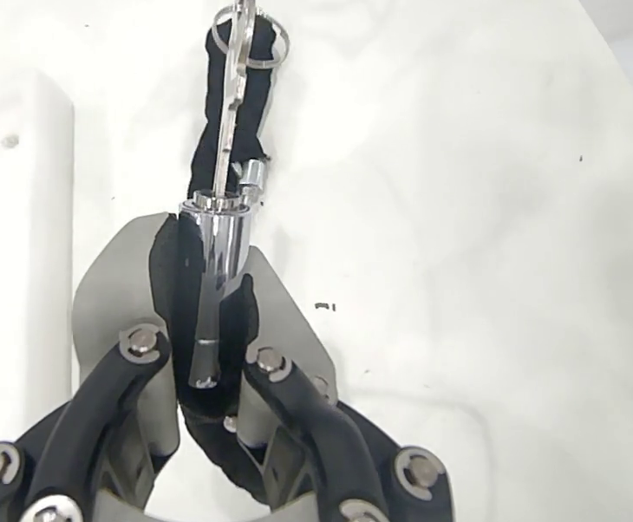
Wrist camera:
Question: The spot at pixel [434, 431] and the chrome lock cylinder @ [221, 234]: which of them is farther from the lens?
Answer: The spot at pixel [434, 431].

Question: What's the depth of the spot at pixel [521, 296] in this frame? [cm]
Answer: 25.4 centimetres.

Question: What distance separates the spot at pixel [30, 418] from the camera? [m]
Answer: 0.212 metres.

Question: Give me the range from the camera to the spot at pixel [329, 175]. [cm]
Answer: 27.8 centimetres.

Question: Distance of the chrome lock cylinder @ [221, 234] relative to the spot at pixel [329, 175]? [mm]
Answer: 182 millimetres.

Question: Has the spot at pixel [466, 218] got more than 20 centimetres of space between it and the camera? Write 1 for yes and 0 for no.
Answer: 1

